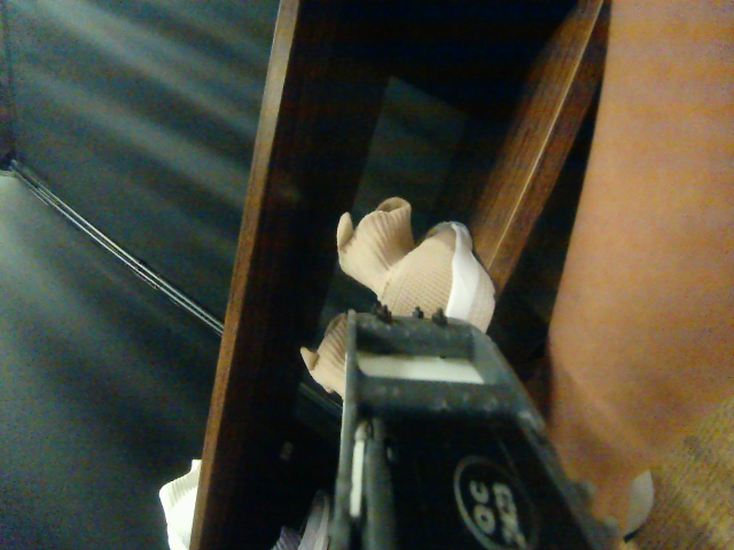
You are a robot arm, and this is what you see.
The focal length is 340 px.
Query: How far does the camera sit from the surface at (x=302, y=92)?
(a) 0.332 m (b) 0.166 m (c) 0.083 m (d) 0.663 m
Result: b
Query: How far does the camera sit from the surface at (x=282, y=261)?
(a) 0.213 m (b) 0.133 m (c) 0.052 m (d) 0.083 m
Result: a
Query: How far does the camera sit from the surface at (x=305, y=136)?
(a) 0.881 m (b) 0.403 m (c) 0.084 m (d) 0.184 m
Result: d
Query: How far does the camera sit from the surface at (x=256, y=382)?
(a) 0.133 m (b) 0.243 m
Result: b
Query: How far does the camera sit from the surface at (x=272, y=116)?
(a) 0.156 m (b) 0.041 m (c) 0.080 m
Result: a
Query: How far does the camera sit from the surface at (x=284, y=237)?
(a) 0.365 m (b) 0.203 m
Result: b
